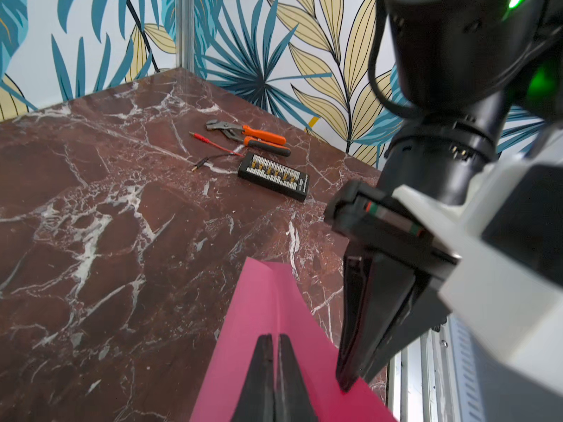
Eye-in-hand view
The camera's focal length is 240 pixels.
### The spot at column 44, row 364 vs the spot at column 359, row 56: is the first one nearer the camera?
yes

### Say the depth of the spot at column 295, row 74. Tell me briefly.
Looks like 25.7 inches.

### Is the distance from the camera to the spot at column 426, row 95 greater than the distance to the spot at column 476, row 408?
no

### Give the depth of the spot at column 549, row 54 relative to the camera. Tell me briefly.
5.1 inches from the camera.

### How far back from the lens is the spot at column 454, row 27? Tell me briefly.
About 3.8 inches from the camera.

### Please give distance of the spot at column 454, row 27 from the spot at column 476, row 408. Tell me briefly.
I get 17.0 inches.

